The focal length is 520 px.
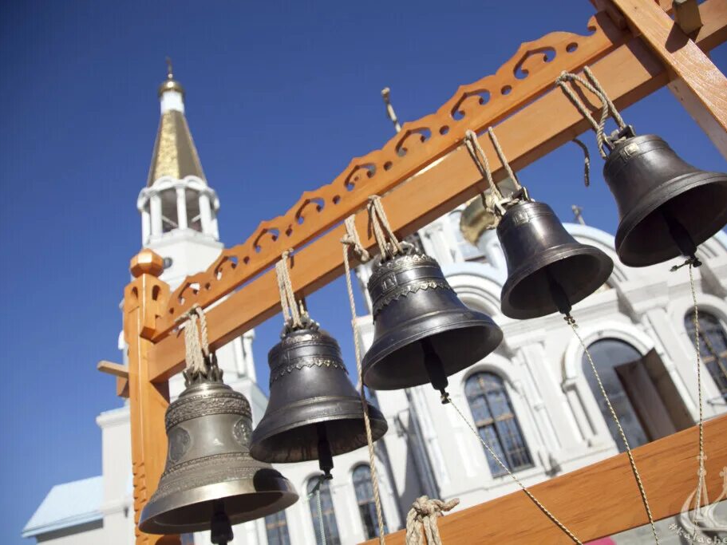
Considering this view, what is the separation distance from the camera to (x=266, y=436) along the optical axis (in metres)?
2.12

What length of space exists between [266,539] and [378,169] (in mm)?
14102

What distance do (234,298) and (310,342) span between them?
0.98 meters

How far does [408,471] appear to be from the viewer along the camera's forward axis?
545 inches

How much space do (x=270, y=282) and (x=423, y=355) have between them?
1103 millimetres

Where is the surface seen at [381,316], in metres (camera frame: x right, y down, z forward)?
(0.07, 0.19, 2.22)

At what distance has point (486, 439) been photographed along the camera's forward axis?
11.3 metres

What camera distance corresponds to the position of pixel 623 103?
2.50 m

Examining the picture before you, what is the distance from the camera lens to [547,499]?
1.78 metres

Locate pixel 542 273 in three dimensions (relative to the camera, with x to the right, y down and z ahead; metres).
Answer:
(0.88, 0.00, 2.60)

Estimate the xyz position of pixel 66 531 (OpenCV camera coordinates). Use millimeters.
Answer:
(-8743, 7636, 15217)

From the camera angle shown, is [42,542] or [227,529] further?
[42,542]

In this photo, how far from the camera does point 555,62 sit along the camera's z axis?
2649 millimetres

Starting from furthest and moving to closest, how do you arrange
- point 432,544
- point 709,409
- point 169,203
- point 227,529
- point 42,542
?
1. point 169,203
2. point 42,542
3. point 709,409
4. point 227,529
5. point 432,544

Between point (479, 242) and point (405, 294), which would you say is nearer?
point (405, 294)

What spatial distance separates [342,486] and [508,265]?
14.1 metres

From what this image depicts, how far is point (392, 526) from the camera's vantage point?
44.0 ft

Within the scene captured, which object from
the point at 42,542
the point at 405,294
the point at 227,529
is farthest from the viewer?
the point at 42,542

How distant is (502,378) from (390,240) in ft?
33.2

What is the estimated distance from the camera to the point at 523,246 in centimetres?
233

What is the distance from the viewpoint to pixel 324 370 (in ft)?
7.74

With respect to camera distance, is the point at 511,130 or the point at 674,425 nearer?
the point at 511,130

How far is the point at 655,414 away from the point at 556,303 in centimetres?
1065
